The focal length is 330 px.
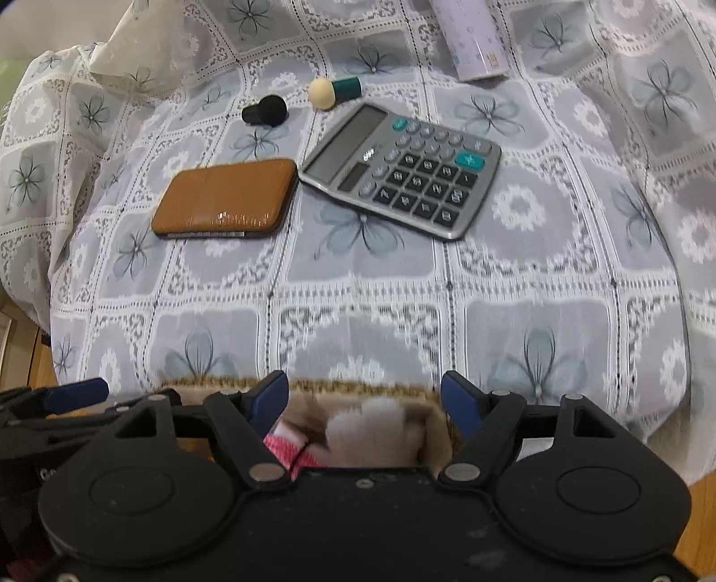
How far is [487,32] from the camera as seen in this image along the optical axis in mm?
261

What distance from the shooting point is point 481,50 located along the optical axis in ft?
0.896

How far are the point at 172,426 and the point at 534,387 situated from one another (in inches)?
7.60

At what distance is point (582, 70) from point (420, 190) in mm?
255

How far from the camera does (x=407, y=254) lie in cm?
23.0

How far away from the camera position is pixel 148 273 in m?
0.274

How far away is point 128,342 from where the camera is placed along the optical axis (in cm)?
24.6

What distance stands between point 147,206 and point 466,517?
1.382 feet

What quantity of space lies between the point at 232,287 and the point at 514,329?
8.01 inches

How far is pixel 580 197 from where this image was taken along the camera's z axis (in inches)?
8.48

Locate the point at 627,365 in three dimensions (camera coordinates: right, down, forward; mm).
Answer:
(175, 48, 172)

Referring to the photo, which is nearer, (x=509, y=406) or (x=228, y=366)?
(x=509, y=406)

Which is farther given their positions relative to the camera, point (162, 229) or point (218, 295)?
point (162, 229)

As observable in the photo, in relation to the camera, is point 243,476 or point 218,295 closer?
point 243,476

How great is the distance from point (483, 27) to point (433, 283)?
0.967 ft

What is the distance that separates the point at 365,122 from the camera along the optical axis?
0.281 meters

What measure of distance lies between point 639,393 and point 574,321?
0.075 meters

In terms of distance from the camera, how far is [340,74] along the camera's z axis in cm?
37.0

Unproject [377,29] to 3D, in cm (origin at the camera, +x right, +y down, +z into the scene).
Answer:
(1.2, -31.5, 30.7)

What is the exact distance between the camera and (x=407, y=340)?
203 millimetres

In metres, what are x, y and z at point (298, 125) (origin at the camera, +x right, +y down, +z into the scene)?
(-0.077, -0.187, 0.332)

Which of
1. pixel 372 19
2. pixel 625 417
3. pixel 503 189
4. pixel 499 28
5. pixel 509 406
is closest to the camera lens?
pixel 509 406

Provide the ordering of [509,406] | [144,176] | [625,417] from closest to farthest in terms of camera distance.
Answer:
[509,406]
[625,417]
[144,176]
